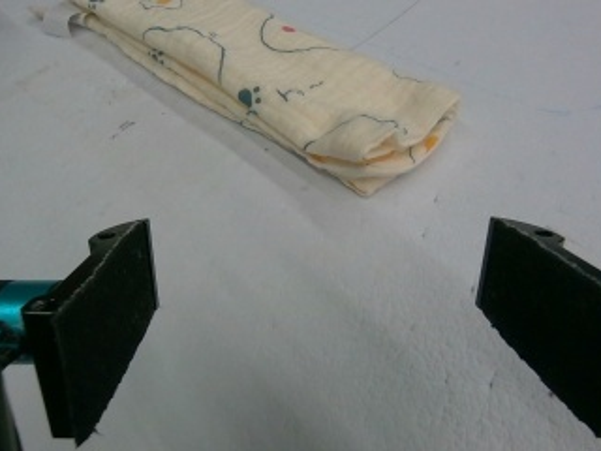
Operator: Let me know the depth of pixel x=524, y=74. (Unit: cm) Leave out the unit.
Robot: 22.0
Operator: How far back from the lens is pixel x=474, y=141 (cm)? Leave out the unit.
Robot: 19.5
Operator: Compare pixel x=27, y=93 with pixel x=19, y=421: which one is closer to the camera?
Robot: pixel x=19, y=421
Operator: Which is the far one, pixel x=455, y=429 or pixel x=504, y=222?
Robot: pixel x=455, y=429
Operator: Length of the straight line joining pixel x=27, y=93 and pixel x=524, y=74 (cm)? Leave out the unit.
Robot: 29.0
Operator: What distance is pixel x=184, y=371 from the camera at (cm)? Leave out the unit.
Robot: 14.0
